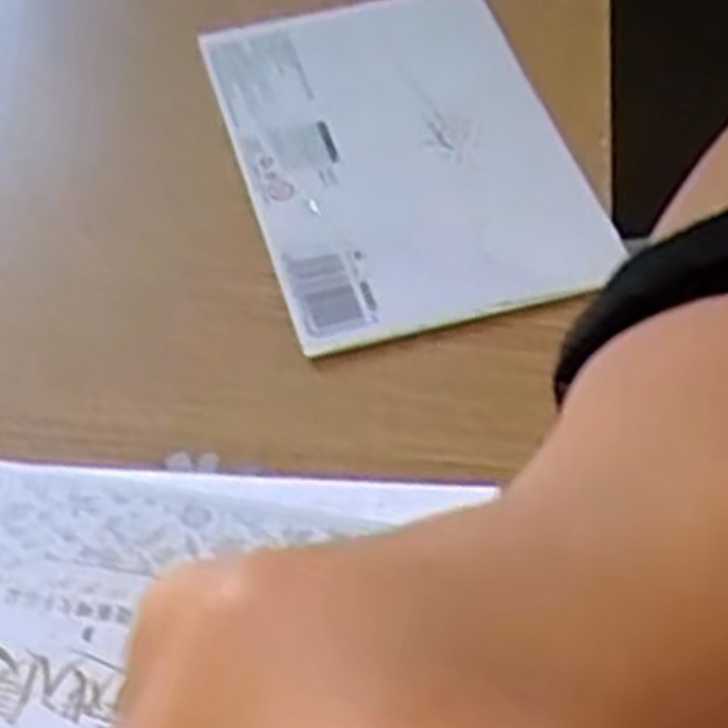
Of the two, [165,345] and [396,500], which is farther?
[165,345]

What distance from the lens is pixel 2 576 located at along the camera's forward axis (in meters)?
0.331

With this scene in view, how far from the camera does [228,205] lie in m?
0.445

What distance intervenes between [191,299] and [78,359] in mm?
46

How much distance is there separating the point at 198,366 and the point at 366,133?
12.7 cm

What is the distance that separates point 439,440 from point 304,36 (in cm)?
20.8

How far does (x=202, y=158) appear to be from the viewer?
46.5cm

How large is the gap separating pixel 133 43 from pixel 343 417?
0.731ft

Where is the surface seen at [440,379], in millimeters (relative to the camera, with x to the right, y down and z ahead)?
(26, 5, 395)

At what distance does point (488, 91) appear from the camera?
471 mm

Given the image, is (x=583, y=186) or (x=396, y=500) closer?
(x=396, y=500)

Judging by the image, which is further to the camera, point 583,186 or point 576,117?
point 576,117

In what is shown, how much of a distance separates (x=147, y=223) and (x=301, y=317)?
0.255 feet

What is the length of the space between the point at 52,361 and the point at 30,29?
0.629 ft

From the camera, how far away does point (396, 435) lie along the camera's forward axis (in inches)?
15.09

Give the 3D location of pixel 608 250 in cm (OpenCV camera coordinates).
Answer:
(9.0, -4.2, 42.7)

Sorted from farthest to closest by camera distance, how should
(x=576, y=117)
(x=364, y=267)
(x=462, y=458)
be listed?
1. (x=576, y=117)
2. (x=364, y=267)
3. (x=462, y=458)

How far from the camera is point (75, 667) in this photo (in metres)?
0.315

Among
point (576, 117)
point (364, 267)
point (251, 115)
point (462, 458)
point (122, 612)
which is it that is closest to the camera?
point (122, 612)

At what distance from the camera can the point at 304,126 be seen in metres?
0.466

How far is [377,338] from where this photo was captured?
0.403 meters

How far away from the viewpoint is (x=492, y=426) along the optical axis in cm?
38.6

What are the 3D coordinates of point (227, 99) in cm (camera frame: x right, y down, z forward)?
(-5.7, -11.0, 48.1)
